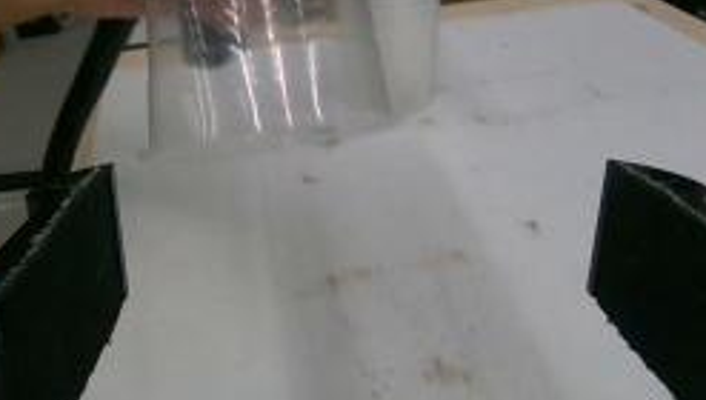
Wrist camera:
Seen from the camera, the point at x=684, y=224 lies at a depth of 3.3 inches.
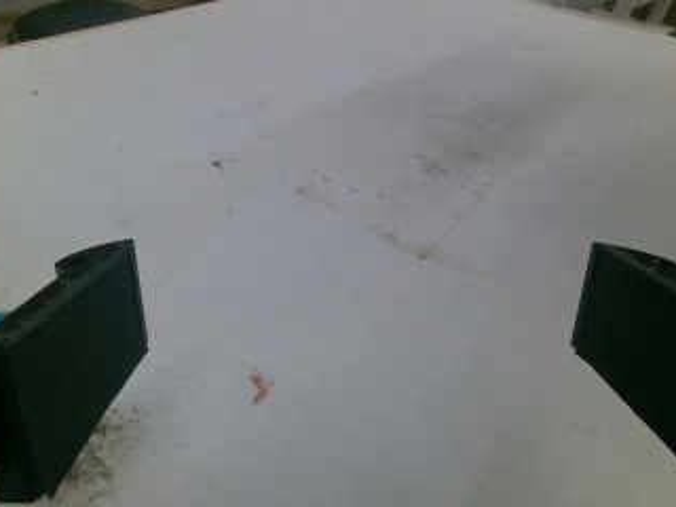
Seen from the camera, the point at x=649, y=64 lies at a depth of 16.5 inches.
